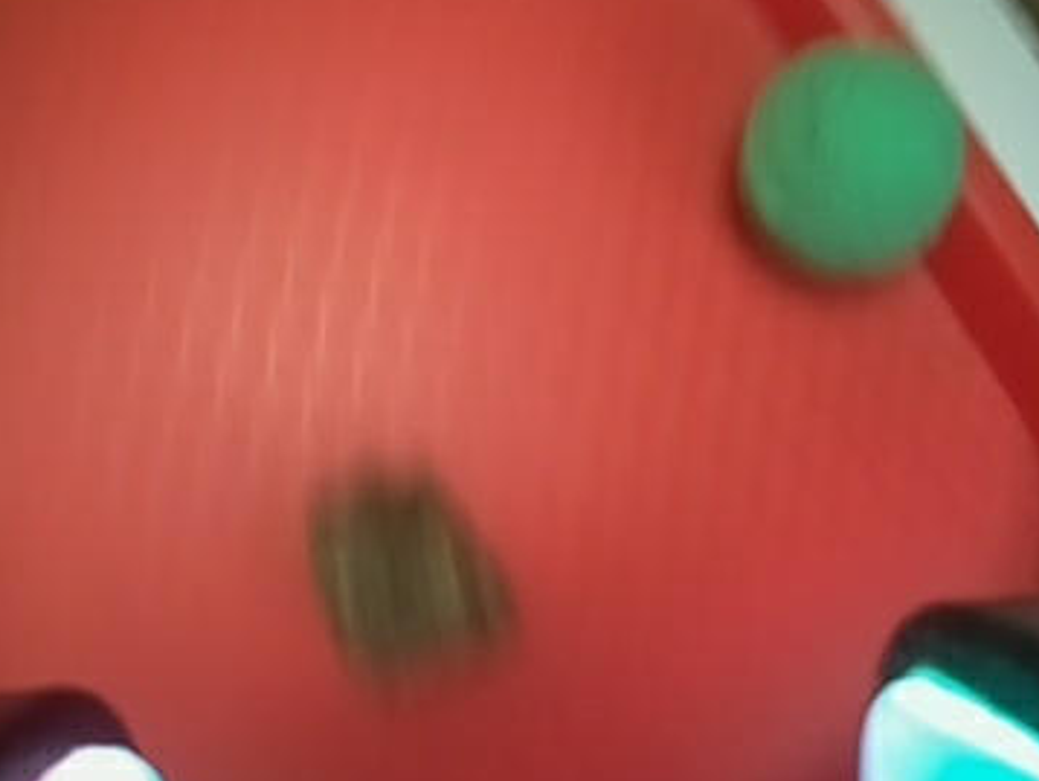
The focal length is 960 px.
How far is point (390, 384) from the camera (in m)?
0.19
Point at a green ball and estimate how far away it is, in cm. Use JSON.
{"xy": [854, 149], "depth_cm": 16.7}
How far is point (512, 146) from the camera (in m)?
0.19
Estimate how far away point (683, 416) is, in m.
0.19
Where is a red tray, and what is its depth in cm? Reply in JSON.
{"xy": [300, 152], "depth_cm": 18.7}
